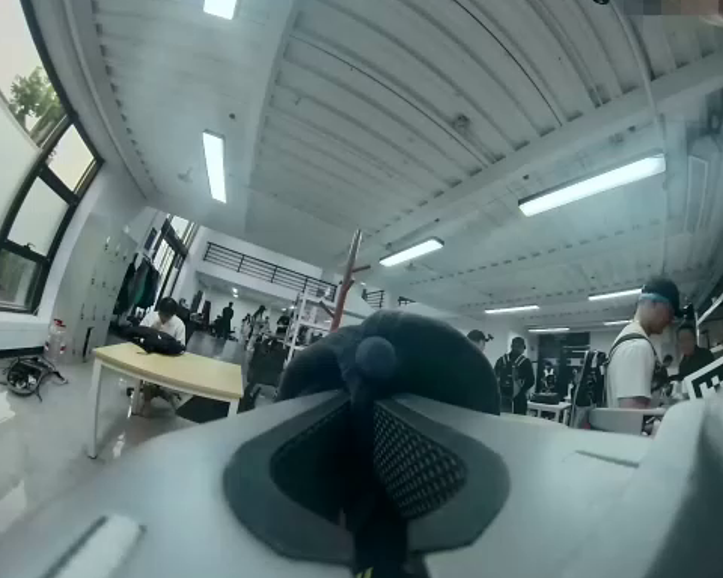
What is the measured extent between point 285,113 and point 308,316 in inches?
114.47

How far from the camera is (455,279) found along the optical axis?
4208mm

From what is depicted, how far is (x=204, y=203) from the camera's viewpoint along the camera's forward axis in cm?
319.8

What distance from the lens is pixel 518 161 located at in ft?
4.677

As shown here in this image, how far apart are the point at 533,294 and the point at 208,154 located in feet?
18.799

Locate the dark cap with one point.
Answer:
[440,355]

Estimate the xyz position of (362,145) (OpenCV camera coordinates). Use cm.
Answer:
(1.0, -126.3, 177.8)

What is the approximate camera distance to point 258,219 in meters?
3.461

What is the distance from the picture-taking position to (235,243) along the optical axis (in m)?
5.957

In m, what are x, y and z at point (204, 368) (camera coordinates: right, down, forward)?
(-1.210, 0.620, 1.492)

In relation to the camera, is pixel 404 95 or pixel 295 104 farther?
pixel 295 104

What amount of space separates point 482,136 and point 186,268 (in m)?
7.722

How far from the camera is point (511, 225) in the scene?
7.712 ft

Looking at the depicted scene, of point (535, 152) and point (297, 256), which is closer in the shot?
point (535, 152)

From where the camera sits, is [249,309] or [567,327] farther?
[249,309]

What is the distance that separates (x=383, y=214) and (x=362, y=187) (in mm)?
535

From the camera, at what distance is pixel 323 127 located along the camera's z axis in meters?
1.640

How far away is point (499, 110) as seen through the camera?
1.180 m
